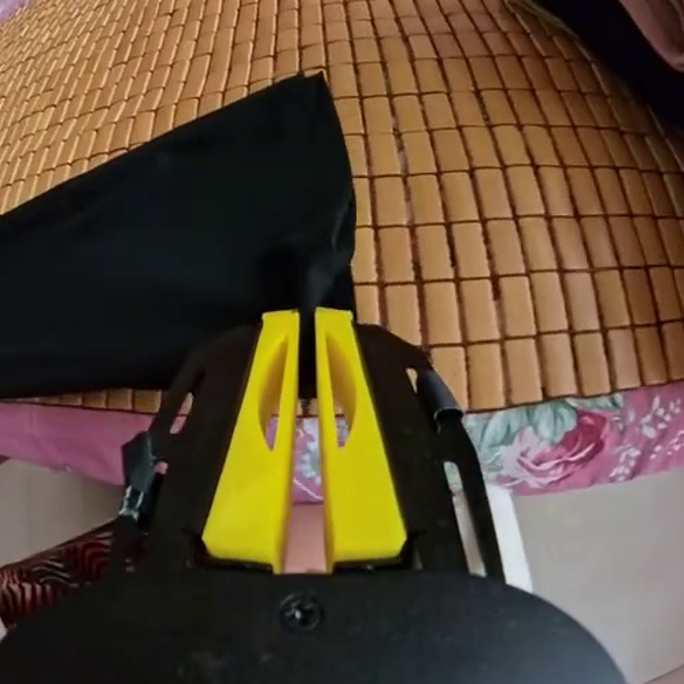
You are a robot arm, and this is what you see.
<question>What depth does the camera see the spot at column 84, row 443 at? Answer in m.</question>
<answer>0.281 m</answer>
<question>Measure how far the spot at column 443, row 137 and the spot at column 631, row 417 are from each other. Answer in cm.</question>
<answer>25.2 cm</answer>
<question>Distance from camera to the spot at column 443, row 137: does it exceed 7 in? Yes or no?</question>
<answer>yes</answer>
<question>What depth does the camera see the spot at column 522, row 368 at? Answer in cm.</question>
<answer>24.0 cm</answer>
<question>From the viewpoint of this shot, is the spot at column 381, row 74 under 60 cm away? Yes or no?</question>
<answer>yes</answer>
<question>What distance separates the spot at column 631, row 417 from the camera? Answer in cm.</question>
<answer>23.1 cm</answer>
